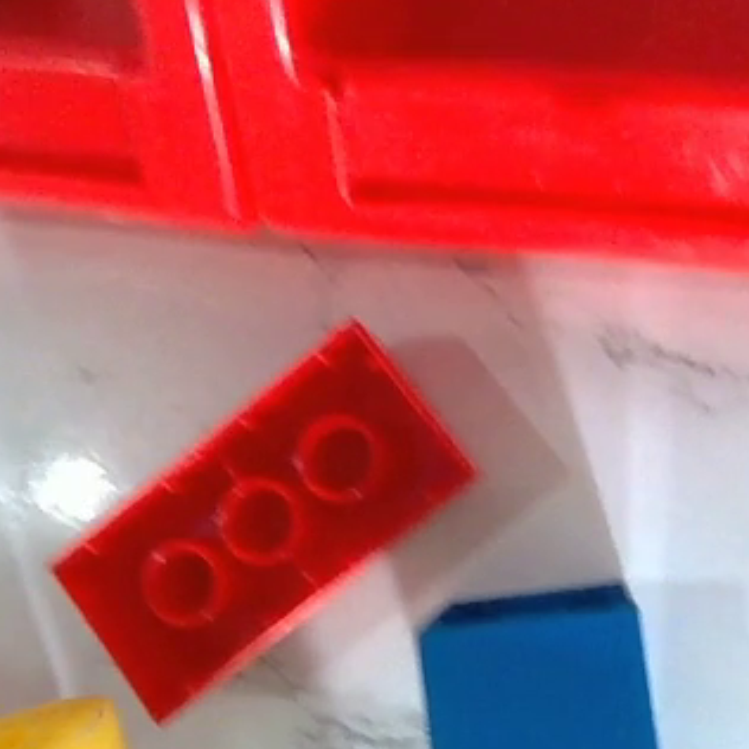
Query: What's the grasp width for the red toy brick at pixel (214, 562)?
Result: 3.1 cm
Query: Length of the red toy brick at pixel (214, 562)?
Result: 6.3 cm
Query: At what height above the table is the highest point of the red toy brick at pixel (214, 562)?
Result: 2.3 cm
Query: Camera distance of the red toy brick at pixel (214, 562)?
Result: 14.6 cm
